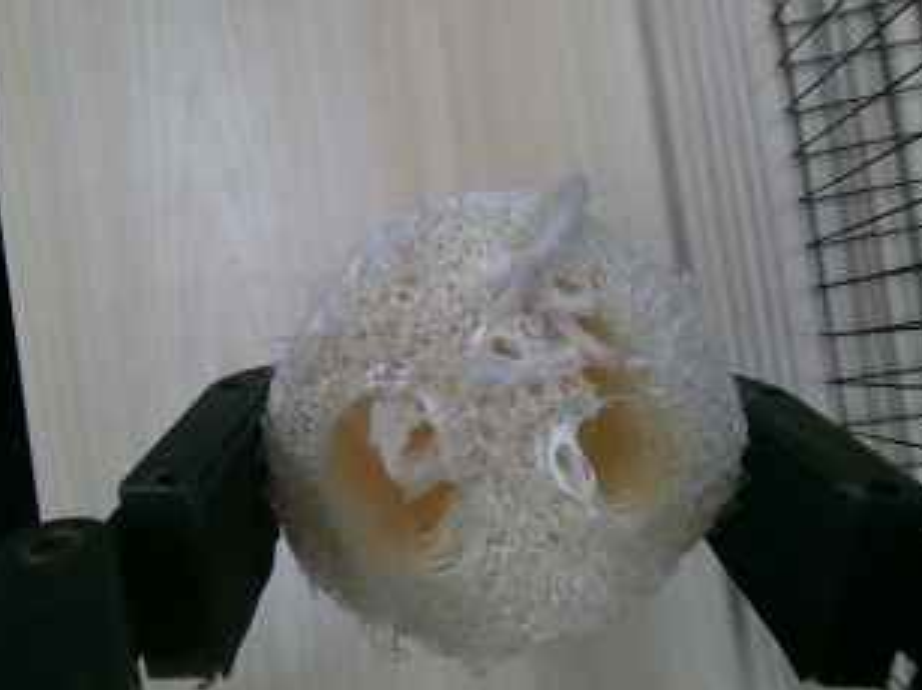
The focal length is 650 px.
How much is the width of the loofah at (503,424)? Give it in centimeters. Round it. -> Roughly 5 cm.
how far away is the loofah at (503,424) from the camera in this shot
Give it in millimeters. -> Roughly 72 mm.
